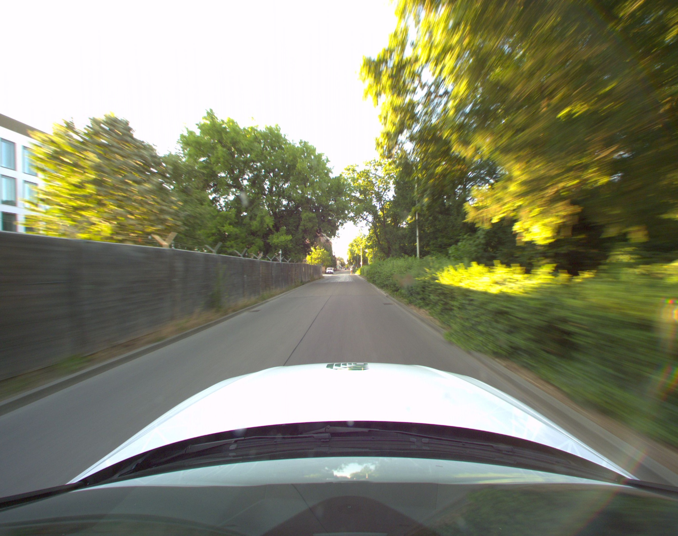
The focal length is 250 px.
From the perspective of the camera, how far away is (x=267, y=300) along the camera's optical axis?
13.8 metres

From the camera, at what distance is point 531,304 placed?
3.50m

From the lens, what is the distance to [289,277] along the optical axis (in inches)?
841

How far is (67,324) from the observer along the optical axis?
14.2ft

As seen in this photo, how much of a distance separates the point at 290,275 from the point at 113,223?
44.9ft

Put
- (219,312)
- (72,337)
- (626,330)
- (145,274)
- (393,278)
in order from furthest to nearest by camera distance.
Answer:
1. (393,278)
2. (219,312)
3. (145,274)
4. (72,337)
5. (626,330)

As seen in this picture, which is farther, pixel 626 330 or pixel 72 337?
pixel 72 337

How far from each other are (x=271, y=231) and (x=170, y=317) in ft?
65.3

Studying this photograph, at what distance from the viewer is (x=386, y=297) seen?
1355cm

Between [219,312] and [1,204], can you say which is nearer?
[219,312]

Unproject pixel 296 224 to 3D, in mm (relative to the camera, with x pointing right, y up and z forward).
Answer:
(-4759, 4208, 25504)

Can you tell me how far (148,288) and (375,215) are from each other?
123ft

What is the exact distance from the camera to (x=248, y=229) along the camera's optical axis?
80.6ft

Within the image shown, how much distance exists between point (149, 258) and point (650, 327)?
27.1 ft

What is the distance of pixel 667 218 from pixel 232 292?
1142 centimetres

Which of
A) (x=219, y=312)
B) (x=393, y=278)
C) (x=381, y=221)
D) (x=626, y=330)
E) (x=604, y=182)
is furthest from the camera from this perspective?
(x=381, y=221)

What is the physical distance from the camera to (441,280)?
6799mm

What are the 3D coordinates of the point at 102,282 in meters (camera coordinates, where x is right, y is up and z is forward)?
(-4.69, -0.31, 4.94)

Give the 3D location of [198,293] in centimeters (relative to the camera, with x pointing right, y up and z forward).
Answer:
(-462, -85, 806)

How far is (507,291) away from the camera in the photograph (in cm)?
421

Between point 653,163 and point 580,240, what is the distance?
614 cm

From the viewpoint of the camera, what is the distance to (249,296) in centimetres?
1219
